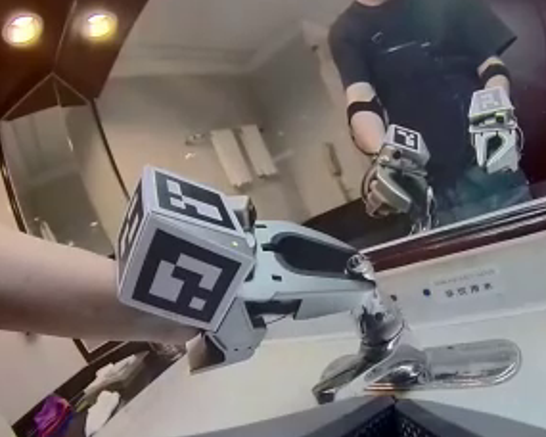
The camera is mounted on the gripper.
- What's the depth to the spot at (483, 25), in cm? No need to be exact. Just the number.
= 60
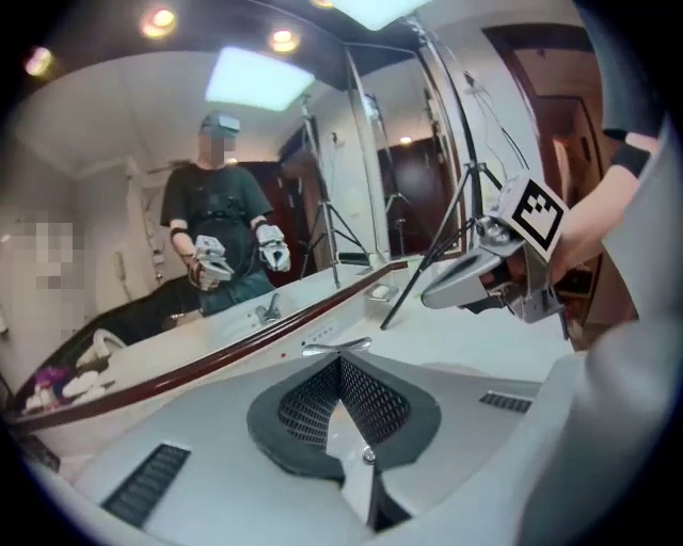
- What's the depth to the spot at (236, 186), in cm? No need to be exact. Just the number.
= 68
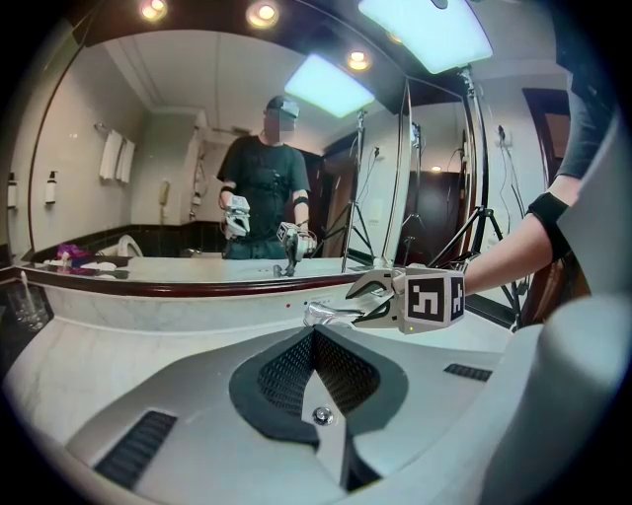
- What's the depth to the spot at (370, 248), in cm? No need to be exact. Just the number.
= 93
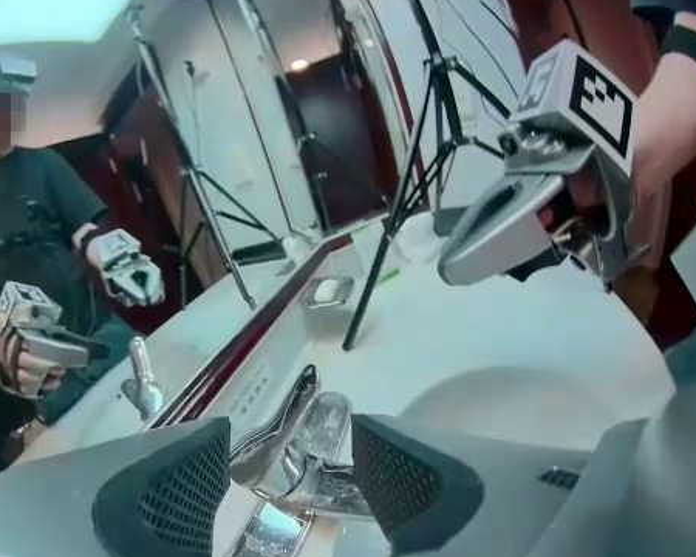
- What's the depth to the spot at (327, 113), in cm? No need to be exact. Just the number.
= 71
